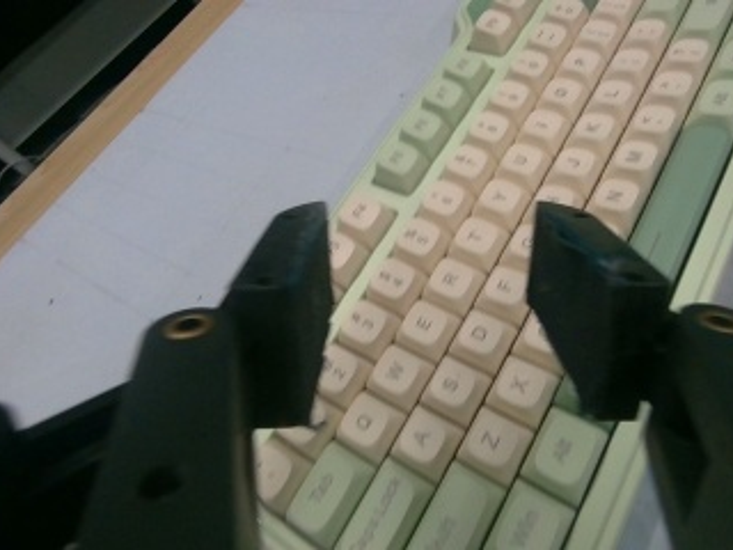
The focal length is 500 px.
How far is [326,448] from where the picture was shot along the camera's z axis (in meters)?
0.16

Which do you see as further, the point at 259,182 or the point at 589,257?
the point at 259,182

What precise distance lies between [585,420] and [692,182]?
91mm

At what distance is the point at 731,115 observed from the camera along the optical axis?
0.17 meters

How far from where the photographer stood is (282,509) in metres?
0.15

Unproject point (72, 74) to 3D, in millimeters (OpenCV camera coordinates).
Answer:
(-816, -558, 1445)

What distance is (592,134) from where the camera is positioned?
7.18 inches

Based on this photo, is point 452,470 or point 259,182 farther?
point 259,182

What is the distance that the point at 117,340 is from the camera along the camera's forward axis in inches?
10.34

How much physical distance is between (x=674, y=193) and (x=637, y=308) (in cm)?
11.1

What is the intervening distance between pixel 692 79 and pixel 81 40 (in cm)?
165.2

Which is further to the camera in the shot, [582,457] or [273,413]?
[582,457]

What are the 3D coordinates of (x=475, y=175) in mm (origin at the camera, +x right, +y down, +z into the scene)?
(42, -38, 189)

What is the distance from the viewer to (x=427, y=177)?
203mm

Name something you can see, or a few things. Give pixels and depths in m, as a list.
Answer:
- letter keys (470,264): 0.176 m

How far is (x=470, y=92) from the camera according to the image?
0.21 m

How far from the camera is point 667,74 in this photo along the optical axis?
0.604 ft

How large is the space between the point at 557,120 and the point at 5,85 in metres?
1.59
